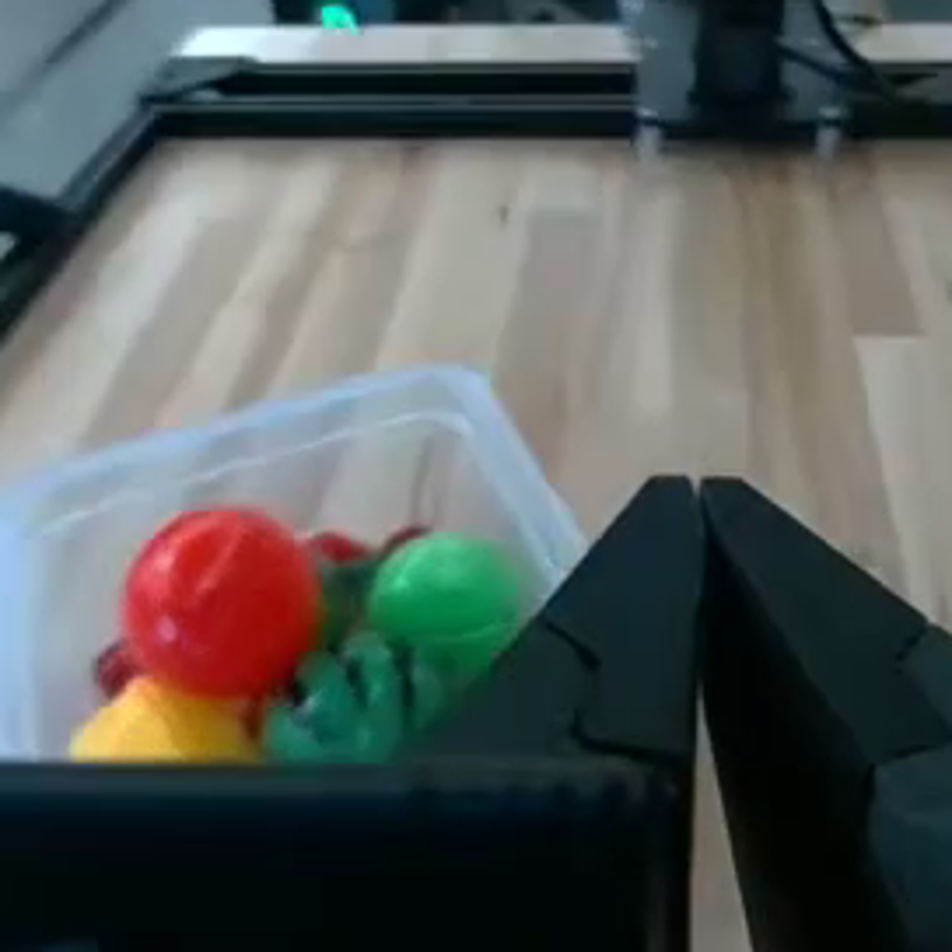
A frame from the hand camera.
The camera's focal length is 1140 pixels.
[request] which direction does the red tomato seen at (x=225, y=589) need to be dragged to reach the green ball seen at (x=449, y=589), right or left?
[reply] Right
[request] Is the red tomato seen at (x=225, y=589) too wide to fit in a gripper that opens to 0.03 meters?
[reply] Yep
